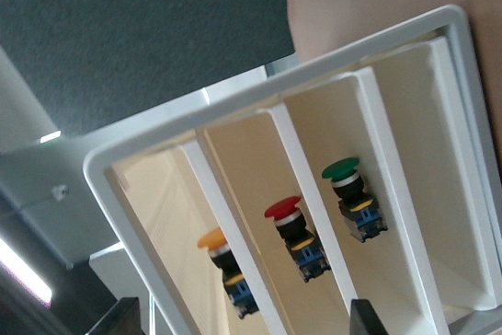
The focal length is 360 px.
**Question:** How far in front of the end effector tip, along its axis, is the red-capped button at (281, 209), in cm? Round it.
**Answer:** Roughly 18 cm.

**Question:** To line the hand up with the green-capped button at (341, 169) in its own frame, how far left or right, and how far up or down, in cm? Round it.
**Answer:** The sideways and vertical offset from the gripper's axis to the green-capped button at (341, 169) is 8 cm to the right and 6 cm up.

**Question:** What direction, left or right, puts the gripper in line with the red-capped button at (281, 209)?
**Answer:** It's right for the red-capped button at (281, 209).

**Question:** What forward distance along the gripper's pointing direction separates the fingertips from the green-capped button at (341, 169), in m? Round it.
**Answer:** 0.18 m or so.

